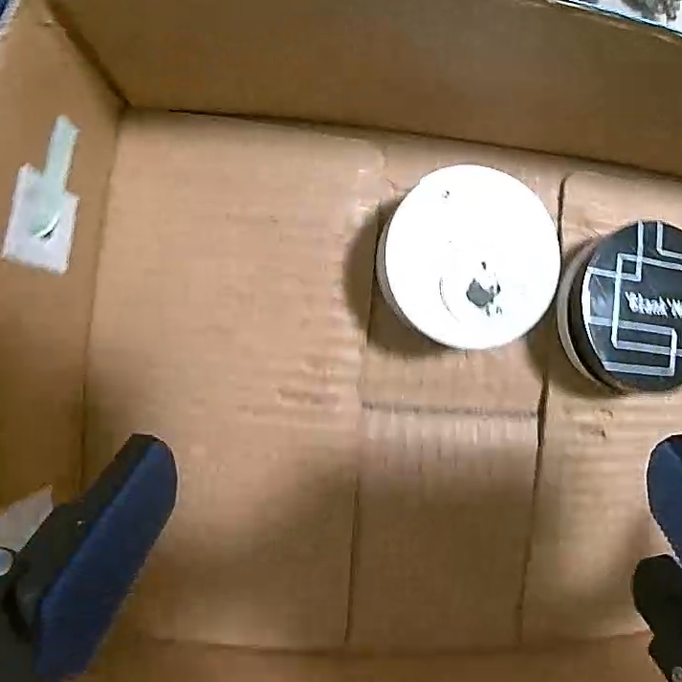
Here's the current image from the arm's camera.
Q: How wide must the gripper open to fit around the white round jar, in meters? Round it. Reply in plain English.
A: 0.07 meters, roughly.
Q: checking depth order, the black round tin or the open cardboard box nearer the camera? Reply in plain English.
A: The open cardboard box, I think.
